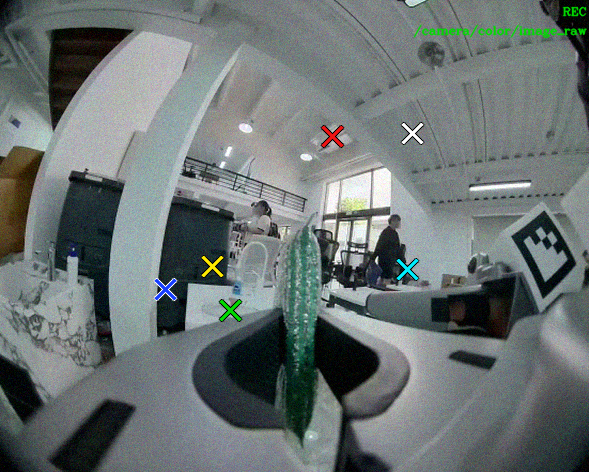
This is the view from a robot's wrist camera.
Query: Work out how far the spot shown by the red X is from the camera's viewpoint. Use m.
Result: ~5.082 m
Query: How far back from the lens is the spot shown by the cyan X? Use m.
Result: ~2.679 m
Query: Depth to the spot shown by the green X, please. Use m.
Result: ~0.753 m
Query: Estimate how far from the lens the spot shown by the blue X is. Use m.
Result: ~0.831 m
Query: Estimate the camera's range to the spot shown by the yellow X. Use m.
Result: ~1.084 m
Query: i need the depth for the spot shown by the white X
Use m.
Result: ~1.682 m
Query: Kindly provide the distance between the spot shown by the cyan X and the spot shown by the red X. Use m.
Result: ~4.870 m
